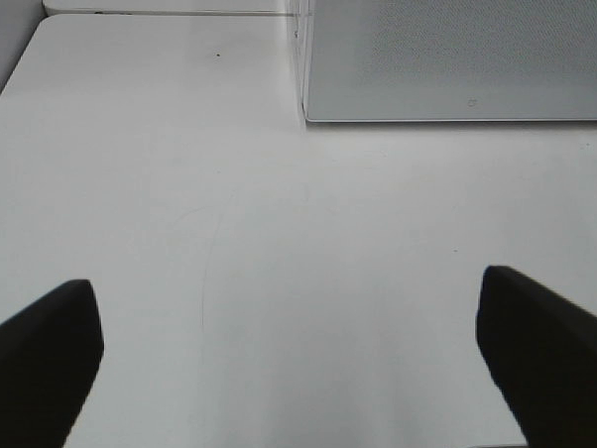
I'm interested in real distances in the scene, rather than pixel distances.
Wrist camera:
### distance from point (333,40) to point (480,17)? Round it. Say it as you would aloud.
Five inches

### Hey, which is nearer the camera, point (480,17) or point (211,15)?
Point (480,17)

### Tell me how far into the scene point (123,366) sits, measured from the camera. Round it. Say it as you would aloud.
Fourteen inches

